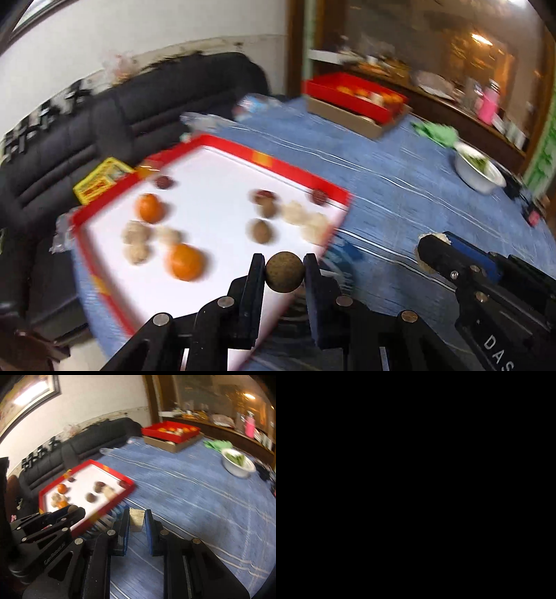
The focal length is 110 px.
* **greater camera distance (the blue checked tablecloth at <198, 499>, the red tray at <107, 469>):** the red tray
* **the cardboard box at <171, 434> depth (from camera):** 0.39 metres
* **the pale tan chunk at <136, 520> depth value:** 0.11 metres
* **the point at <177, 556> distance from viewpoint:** 0.05 metres
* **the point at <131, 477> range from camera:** 0.32 metres
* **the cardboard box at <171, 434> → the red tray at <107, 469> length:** 0.30 metres
